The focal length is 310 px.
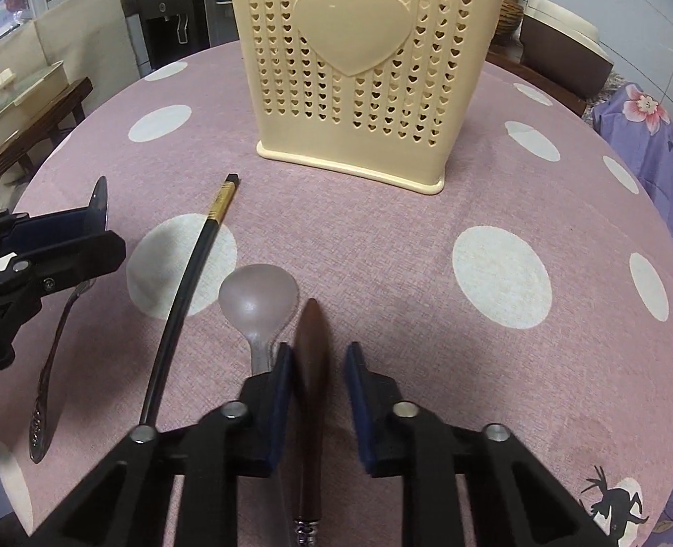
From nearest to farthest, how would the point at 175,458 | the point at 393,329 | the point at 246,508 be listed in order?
the point at 175,458
the point at 246,508
the point at 393,329

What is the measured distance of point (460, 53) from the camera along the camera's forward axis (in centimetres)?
10.8

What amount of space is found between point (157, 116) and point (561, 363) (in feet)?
1.288

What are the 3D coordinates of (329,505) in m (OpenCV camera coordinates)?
(-0.001, 0.092, 0.095)

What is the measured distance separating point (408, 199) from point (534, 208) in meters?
0.105

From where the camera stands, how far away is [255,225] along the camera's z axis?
0.167 meters

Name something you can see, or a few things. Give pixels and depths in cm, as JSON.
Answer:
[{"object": "brown wooden-handled utensil", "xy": [310, 367], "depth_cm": 11.6}, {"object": "black chopstick", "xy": [189, 273], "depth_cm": 14.5}]

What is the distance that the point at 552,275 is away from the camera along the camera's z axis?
16.1 centimetres

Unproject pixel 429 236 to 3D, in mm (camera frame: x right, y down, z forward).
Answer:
(53, -21, 170)

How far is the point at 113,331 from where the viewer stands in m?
0.127

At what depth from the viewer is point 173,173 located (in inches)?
7.62

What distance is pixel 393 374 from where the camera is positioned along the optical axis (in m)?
0.127

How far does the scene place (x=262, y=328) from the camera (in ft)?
0.444

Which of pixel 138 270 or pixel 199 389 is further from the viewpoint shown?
pixel 138 270

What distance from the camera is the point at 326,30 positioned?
4.52 inches

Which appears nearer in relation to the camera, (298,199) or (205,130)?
(298,199)

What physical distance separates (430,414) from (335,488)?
0.187 feet

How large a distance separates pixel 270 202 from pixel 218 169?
55mm
